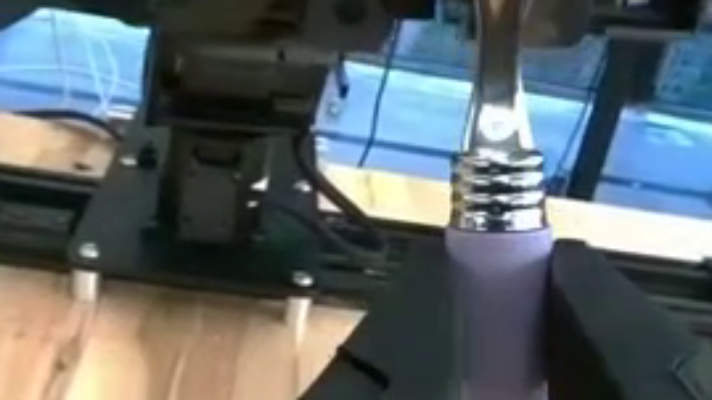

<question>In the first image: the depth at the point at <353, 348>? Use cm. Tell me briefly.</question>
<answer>About 8 centimetres from the camera.</answer>
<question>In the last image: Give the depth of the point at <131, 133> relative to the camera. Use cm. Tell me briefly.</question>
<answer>Roughly 56 centimetres.</answer>
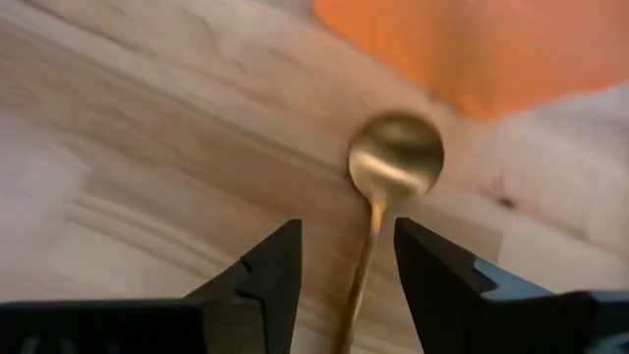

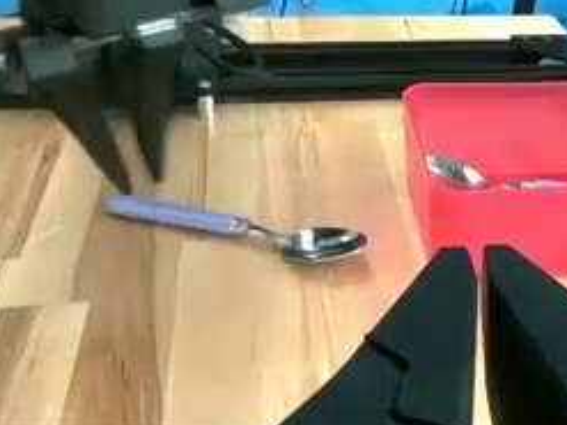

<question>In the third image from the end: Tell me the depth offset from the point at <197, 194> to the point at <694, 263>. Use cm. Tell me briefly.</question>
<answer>12 centimetres farther.</answer>
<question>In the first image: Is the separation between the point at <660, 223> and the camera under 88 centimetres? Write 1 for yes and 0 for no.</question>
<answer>1</answer>
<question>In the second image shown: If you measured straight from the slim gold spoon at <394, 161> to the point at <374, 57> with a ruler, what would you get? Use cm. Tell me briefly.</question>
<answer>approx 6 centimetres</answer>
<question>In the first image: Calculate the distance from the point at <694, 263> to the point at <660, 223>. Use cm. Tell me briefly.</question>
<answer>Approximately 7 centimetres.</answer>
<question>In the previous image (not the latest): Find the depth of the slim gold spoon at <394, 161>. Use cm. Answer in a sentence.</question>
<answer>It's about 14 centimetres away.</answer>
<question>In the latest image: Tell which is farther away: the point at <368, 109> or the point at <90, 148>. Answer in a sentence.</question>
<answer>The point at <368, 109> is deeper.</answer>
